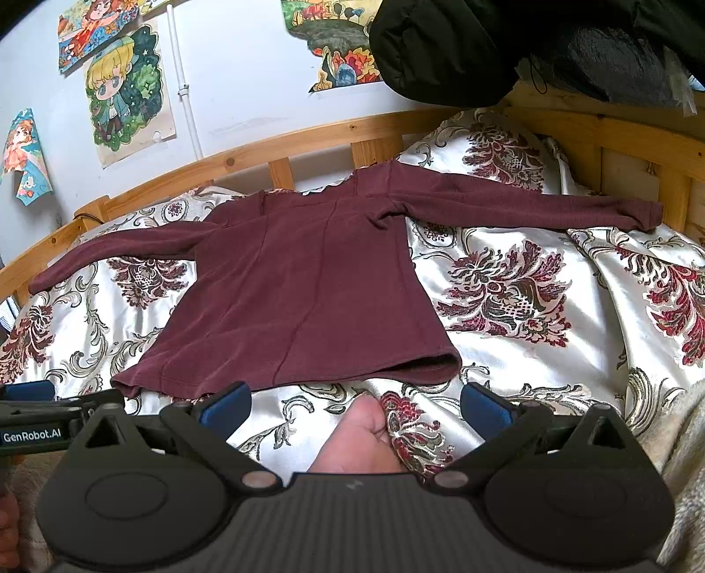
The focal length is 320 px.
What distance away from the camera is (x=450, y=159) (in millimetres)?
521

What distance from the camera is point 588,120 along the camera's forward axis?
368mm

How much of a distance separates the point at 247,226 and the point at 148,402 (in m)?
0.373

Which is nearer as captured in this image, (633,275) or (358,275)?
(633,275)

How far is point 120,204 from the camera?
648mm

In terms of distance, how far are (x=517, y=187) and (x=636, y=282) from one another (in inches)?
10.25

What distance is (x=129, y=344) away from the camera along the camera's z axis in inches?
15.38

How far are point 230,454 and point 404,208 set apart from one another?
18.50 inches

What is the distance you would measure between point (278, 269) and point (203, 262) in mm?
165

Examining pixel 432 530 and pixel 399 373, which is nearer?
pixel 432 530

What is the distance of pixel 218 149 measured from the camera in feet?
2.262

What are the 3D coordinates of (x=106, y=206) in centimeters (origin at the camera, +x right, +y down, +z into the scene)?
(-65.2, -26.0, 64.2)

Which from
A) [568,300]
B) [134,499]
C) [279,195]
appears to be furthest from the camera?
[279,195]

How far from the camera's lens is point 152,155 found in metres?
0.660

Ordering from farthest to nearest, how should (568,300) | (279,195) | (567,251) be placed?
(279,195) → (567,251) → (568,300)

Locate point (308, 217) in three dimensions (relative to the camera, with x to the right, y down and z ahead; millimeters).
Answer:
(-83, -155, 553)

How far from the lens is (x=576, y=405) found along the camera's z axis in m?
0.206

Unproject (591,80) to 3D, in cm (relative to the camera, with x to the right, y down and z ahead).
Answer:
(31.6, -30.2, 26.9)

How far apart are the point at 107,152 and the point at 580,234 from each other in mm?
1042

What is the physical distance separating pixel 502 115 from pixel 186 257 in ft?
2.212

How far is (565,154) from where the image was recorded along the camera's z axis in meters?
0.457

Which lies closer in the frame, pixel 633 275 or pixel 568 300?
pixel 633 275

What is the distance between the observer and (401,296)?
0.371m
